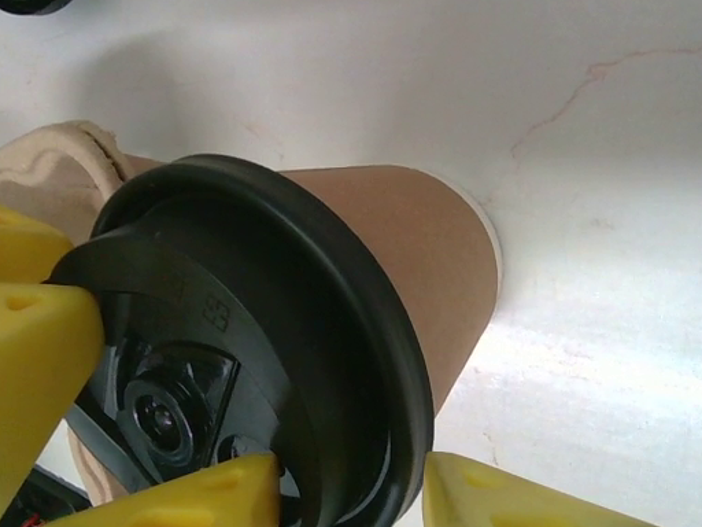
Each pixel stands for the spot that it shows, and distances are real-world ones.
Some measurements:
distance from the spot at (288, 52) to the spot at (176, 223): 115 millimeters
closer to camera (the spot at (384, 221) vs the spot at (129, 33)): the spot at (384, 221)
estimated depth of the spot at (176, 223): 92 millimeters
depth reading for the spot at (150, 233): 89 millimeters
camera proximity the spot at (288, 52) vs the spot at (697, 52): the spot at (697, 52)
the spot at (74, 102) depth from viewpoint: 258 millimeters
